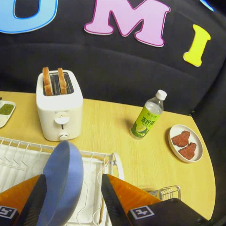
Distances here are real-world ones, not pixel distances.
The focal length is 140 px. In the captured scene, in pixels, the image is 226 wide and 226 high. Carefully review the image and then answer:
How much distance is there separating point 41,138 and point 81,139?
0.414 feet

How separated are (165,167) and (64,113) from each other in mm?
374

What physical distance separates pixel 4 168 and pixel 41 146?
13.7 centimetres

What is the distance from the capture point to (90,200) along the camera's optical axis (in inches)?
10.41

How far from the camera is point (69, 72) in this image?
1.404 ft

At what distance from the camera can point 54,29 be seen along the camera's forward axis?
0.39m

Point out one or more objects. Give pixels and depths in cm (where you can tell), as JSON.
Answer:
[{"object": "table", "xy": [162, 168], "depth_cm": 39.8}, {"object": "blue plate", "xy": [64, 184]}]

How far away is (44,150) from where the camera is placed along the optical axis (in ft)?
1.09

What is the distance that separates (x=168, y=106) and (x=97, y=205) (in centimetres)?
70.3

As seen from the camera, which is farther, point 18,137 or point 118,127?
point 118,127

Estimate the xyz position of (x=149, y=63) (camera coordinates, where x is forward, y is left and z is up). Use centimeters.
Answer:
(57.0, -17.5, 25.2)

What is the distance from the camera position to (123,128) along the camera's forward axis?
0.50 m

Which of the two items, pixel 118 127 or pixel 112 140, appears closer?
pixel 112 140

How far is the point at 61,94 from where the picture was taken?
1.097 feet

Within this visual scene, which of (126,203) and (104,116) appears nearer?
(126,203)

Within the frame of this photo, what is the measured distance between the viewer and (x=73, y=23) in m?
0.39

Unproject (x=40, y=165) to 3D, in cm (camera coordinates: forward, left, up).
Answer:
(29.5, 18.4, -15.9)

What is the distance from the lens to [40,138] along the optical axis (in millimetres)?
370
